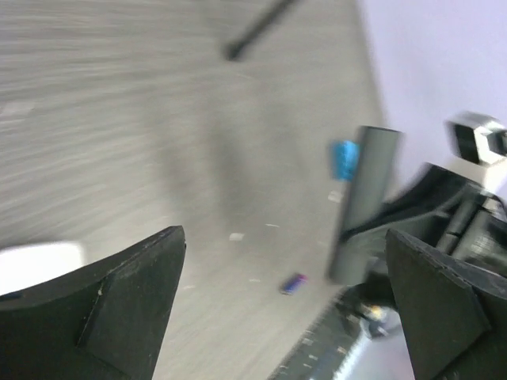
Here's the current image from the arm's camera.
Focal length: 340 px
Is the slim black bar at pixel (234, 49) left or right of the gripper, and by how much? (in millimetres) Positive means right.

-65

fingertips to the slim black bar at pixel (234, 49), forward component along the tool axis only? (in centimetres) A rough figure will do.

33

